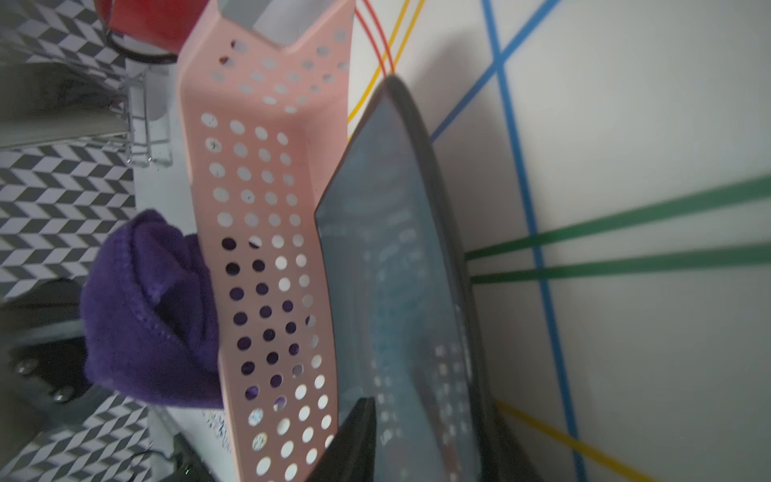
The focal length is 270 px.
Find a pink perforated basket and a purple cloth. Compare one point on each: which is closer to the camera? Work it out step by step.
Pink perforated basket: at (258, 209), depth ~ 18.0 cm
Purple cloth: at (141, 312), depth ~ 12.9 cm
Comparison: 12.9 < 18.0
Closer: purple cloth
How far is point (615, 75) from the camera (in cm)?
6.1
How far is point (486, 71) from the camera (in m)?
0.082
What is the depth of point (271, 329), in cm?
18.2
